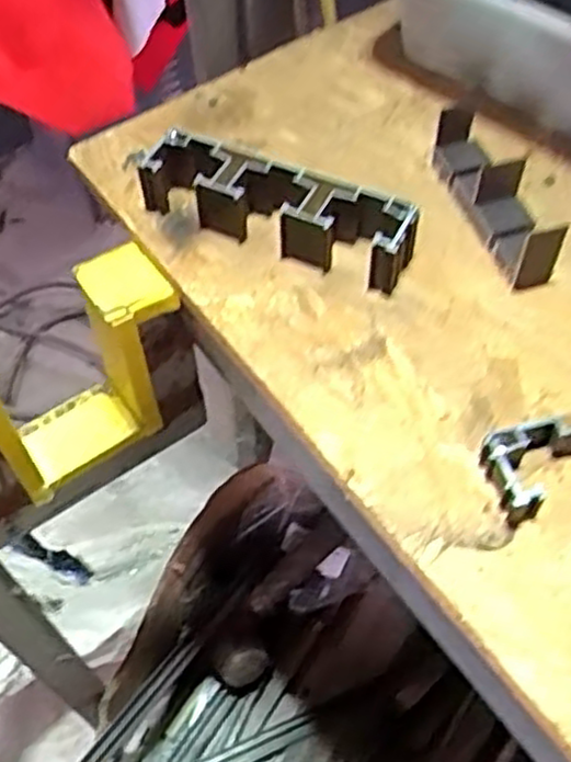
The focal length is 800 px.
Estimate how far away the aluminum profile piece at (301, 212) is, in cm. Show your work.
Endpoints: (137, 163), (412, 254)
Actual span ≈ 13.9 cm
Span in pixels = sqrt((412 - 137)^2 + (254 - 163)^2) = 290 px
Distance from the camera = focal length * actual span / span in pixels = 800 * 13.9 / 290 = 38.3 cm
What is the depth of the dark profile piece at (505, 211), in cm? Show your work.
Endpoints: (442, 110), (551, 275)
Actual span ≈ 9.5 cm
Span in pixels = sqrt((551 - 442)^2 + (275 - 110)^2) = 198 px
Distance from the camera = focal length * actual span / span in pixels = 800 * 9.5 / 198 = 38.4 cm
